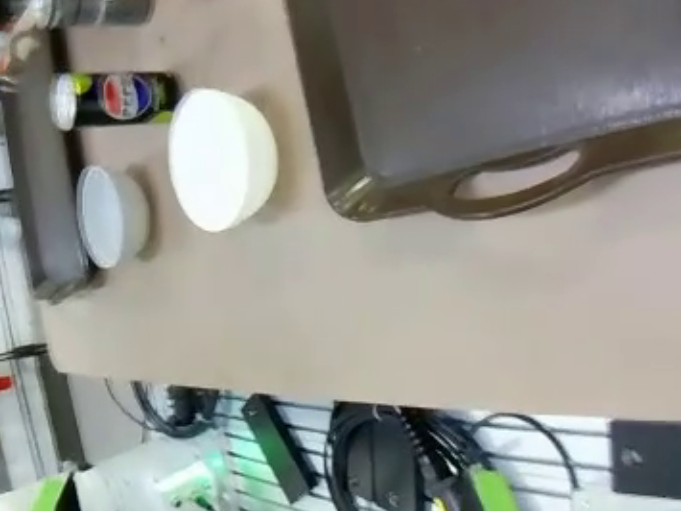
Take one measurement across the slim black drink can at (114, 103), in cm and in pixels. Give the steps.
True span ≈ 4.8 cm
Opposite edges: (114, 74), (115, 126)
Apparent span = √((115 - 114)² + (126 - 74)²) = 52 px
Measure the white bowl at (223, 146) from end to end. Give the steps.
True span ≈ 10.6 cm
Opposite edges: (223, 93), (223, 229)
Apparent span = 229 - 93 = 136 px
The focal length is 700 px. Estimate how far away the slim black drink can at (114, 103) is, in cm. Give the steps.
Distance = focal length × true span / apparent span = 700 × 4.8 / 52 = 64.6 cm
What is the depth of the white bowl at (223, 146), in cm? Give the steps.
Distance = focal length × true span / apparent span = 700 × 10.6 / 136 = 54.6 cm
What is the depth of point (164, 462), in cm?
101.9
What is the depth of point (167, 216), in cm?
71.4
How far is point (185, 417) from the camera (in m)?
1.002
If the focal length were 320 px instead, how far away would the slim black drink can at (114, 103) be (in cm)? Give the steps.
Distance = focal length × true span / apparent span = 320 × 4.8 / 52 = 29.5 cm
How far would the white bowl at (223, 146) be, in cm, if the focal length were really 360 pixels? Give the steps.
Distance = focal length × true span / apparent span = 360 × 10.6 / 136 = 28.1 cm
